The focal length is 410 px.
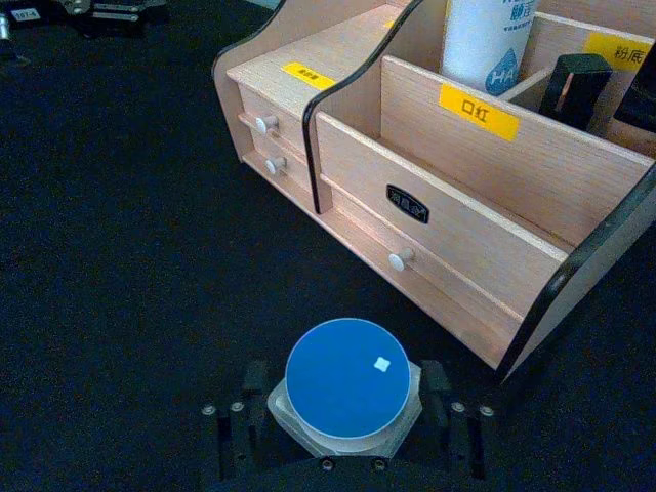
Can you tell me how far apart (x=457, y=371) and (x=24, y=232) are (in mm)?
347

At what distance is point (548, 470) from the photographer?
189mm

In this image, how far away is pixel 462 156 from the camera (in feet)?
0.804

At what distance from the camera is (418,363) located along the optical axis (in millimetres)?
230

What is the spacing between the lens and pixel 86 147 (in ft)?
1.331

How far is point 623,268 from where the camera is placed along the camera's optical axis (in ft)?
0.839

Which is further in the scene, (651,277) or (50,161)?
(50,161)

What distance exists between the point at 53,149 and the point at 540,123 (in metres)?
0.438

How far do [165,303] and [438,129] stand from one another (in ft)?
0.690

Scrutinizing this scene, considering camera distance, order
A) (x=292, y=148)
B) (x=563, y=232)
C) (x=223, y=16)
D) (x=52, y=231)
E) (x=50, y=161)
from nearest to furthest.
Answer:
(x=563, y=232)
(x=292, y=148)
(x=52, y=231)
(x=50, y=161)
(x=223, y=16)

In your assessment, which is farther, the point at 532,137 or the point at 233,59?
the point at 233,59

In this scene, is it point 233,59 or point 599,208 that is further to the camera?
point 233,59

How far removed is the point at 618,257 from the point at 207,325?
0.850 feet

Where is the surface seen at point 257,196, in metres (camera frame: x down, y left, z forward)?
(-0.041, 0.056, 0.335)

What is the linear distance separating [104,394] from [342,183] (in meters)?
0.191

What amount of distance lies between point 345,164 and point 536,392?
0.165 meters

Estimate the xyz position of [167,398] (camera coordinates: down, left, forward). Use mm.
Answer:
(87, 90, 228)

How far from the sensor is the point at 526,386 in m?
0.214

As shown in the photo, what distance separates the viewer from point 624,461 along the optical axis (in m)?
0.189

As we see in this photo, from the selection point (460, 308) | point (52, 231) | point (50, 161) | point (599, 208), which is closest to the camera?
point (599, 208)

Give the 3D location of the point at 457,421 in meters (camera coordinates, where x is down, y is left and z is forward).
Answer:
(0.057, -0.043, 0.130)

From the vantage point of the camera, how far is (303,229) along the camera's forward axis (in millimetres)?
306

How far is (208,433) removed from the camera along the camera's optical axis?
127 millimetres
